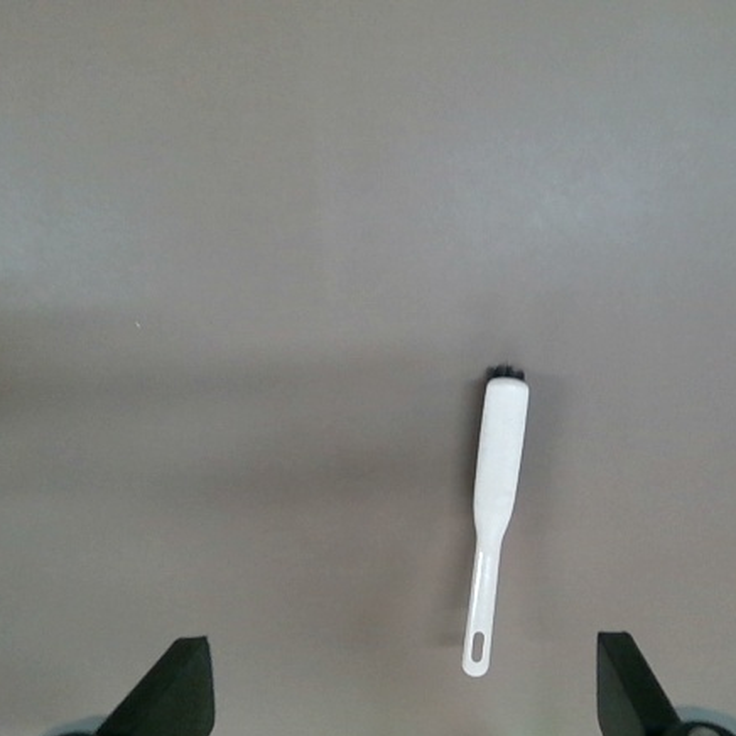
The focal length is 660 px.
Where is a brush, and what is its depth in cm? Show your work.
Position in the image: (495, 508)
Edge pixels: (474, 676), (508, 376)
Apparent size = √((508 − 474)² + (676 − 376)²) = 302 px
Real size ≈ 30.2 cm
Depth = focal length × real size / apparent size = 660 × 30.2 / 302 = 66.0 cm
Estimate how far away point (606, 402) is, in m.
0.637
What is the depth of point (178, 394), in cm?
64.9
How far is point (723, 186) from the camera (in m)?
0.587
